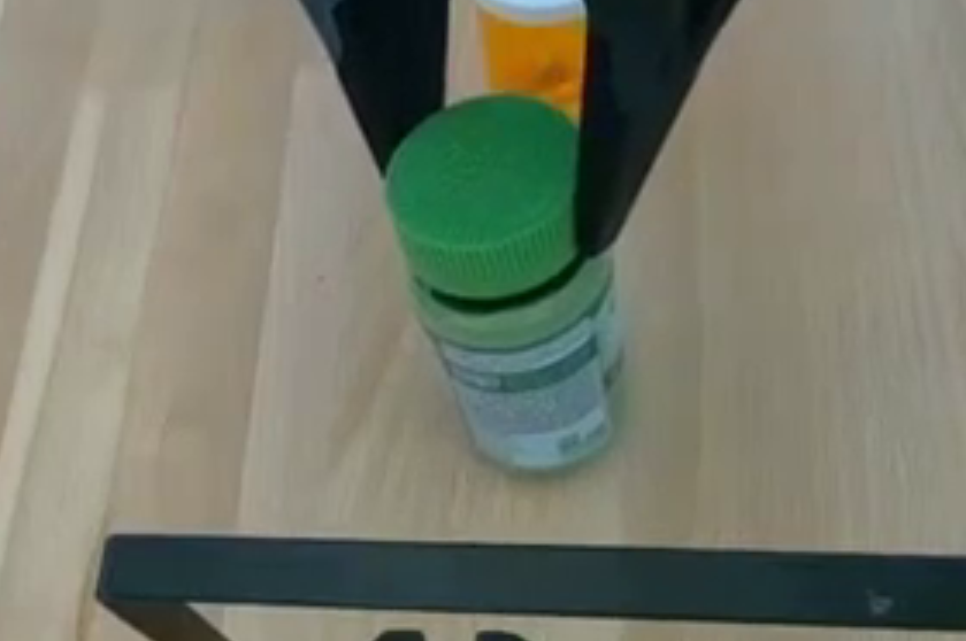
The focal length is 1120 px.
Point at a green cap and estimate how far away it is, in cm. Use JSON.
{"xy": [481, 177], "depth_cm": 23.5}
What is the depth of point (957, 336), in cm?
31.0
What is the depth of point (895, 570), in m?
0.160
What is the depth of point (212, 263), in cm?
42.5
